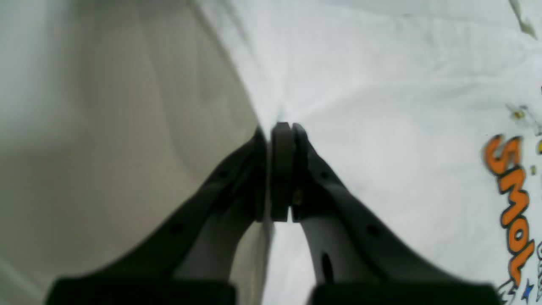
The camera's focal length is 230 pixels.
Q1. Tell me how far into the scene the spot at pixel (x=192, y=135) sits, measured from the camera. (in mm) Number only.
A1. 134

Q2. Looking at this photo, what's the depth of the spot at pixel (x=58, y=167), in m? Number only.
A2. 0.115

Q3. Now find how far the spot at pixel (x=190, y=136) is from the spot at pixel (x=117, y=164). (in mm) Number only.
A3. 40

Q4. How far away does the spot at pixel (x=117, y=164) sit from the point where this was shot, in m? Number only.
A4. 0.122

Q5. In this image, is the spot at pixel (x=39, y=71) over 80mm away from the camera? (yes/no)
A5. yes

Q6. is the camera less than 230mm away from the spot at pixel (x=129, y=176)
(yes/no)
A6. yes

